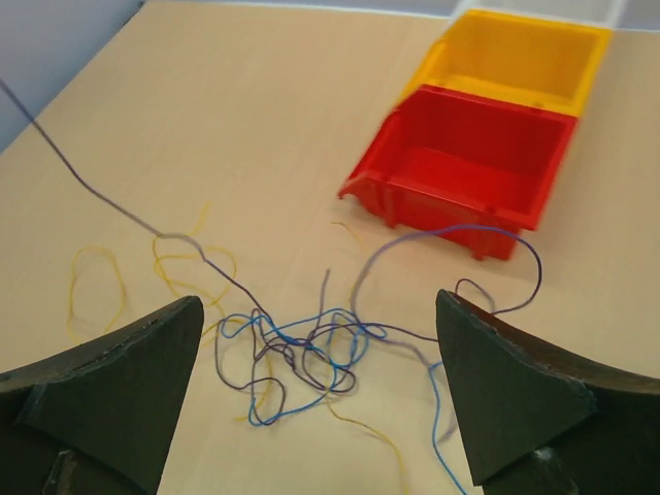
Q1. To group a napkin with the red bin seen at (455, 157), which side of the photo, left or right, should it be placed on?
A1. right

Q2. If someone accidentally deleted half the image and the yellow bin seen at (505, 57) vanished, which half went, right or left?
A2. right

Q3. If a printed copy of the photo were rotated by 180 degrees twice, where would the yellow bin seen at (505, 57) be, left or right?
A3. right

